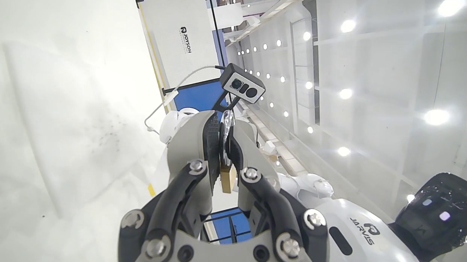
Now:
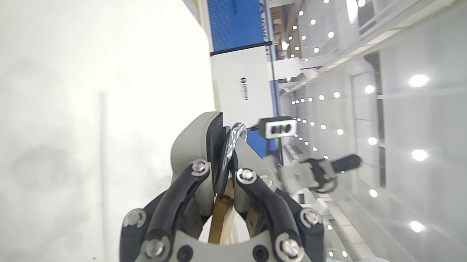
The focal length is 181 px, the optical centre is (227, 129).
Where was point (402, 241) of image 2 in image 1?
[333, 164]
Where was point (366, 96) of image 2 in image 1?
[304, 43]
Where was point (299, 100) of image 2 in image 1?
[244, 51]
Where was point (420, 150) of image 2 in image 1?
[346, 89]
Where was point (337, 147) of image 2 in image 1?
[280, 94]
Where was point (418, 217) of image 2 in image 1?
[345, 144]
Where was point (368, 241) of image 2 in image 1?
[307, 168]
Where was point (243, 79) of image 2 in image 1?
[183, 29]
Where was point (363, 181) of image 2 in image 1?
[302, 121]
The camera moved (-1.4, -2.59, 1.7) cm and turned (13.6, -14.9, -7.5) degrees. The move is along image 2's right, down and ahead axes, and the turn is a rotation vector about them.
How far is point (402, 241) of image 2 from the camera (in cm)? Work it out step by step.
In image 1: (333, 164)
Lens distortion: too large to triangulate
Depth ≈ 380.3 cm
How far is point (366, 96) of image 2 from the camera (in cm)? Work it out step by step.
In image 1: (304, 43)
Lens distortion: small
Without the rotation = (304, 43) rotated by (-13.6, 14.9, 7.5) degrees = (368, 96)
Shift in x = 368 - 366 = 2 px, too small to triangulate
Depth ≈ 450.2 cm
